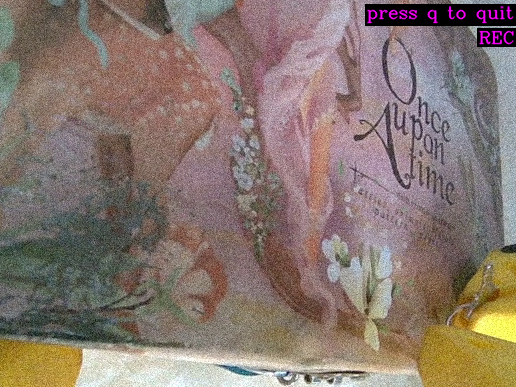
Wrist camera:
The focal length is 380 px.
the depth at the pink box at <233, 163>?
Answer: The camera is 8.3 cm from the pink box at <233, 163>.
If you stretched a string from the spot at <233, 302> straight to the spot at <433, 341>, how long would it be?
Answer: I'd say 4.9 cm.
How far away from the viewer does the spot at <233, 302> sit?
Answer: 7.7 cm.
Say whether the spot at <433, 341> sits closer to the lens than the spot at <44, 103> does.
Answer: no
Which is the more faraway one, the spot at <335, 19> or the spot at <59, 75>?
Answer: It would be the spot at <335, 19>.
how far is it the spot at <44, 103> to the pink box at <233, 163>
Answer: Somewhere around 3.9 cm.
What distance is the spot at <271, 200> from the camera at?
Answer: Maybe 9.0 cm.
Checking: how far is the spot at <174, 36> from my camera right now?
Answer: It's roughly 7.6 cm from the lens.
